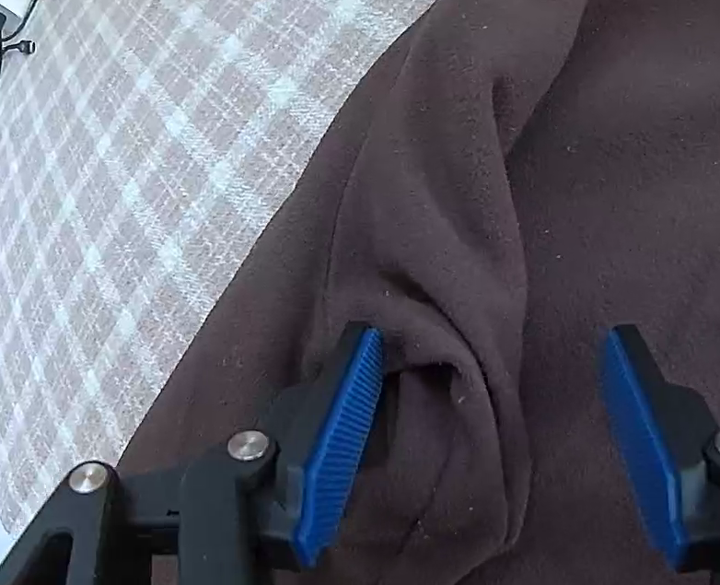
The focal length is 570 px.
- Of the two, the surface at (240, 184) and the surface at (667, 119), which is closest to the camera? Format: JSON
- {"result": "surface at (667, 119)"}
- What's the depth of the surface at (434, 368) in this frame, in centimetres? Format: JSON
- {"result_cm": 13}
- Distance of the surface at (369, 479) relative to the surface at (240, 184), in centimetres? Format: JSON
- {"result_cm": 12}
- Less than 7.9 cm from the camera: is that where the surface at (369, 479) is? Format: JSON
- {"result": false}
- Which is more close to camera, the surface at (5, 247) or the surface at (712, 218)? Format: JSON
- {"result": "surface at (712, 218)"}
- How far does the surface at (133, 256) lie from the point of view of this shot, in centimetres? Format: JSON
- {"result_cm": 24}
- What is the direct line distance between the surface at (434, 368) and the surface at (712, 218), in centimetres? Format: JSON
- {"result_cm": 8}
